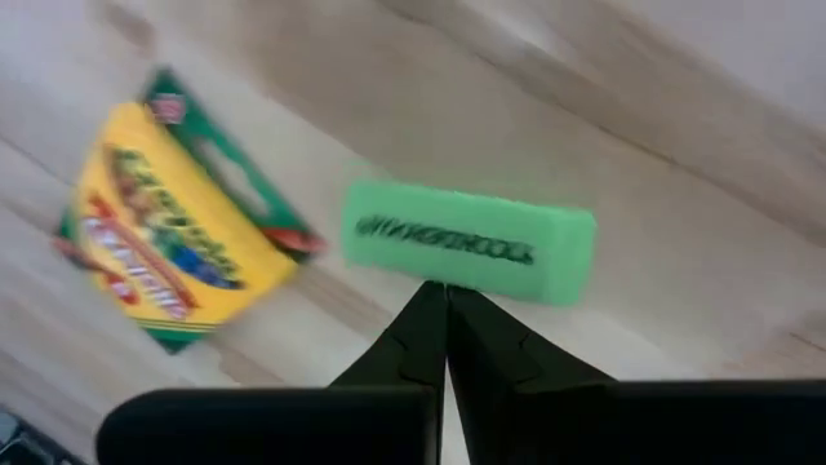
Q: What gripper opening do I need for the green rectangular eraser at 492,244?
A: 2.1 centimeters.
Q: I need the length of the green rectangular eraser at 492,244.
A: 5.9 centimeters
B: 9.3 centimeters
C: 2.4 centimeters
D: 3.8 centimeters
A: A
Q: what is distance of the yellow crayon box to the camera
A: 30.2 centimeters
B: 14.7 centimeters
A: B
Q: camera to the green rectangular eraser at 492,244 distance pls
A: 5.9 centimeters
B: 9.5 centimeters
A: B
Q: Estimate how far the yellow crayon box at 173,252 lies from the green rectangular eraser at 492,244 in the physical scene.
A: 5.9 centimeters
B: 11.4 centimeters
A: B
